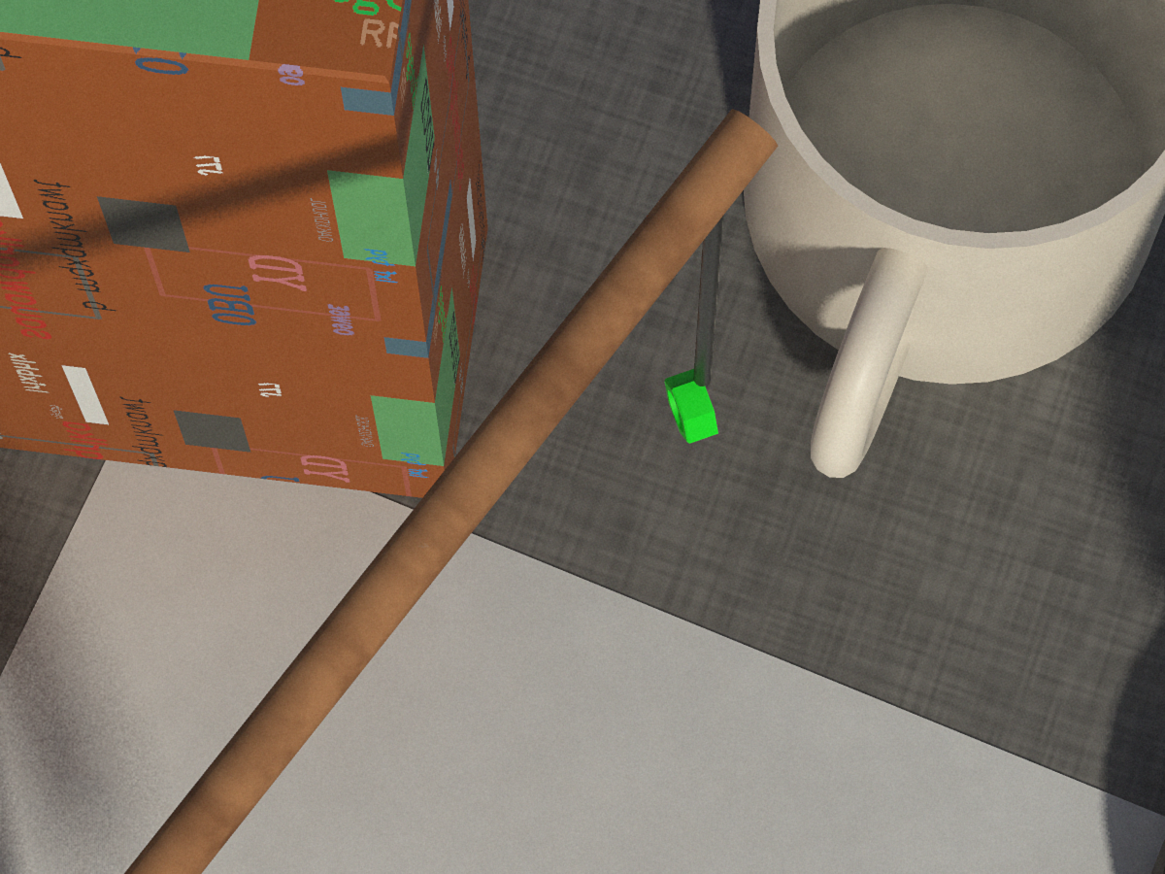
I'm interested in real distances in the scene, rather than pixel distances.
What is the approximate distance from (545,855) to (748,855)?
0.039 metres

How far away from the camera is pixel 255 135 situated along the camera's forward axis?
0.556 m

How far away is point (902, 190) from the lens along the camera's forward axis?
2.438ft

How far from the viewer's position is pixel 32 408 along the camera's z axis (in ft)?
2.306

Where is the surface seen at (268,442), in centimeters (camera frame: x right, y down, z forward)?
(-6.1, 0.1, 70.4)

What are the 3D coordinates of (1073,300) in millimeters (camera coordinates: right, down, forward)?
(94, -26, 702)

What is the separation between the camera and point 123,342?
658mm

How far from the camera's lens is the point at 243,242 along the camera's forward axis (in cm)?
60.1

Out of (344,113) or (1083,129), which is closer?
(344,113)

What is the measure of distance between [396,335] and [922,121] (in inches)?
6.26

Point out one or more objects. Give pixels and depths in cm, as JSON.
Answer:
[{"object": "mug", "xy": [954, 158], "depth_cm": 74.5}]

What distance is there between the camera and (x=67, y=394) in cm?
69.2

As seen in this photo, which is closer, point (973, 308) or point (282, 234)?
point (282, 234)

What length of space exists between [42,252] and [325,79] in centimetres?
10.4

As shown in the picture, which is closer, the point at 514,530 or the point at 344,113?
the point at 344,113

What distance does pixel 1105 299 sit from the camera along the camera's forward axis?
71.7 cm

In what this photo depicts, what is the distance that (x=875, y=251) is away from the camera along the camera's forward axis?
67.8cm

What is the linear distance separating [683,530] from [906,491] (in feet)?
0.148
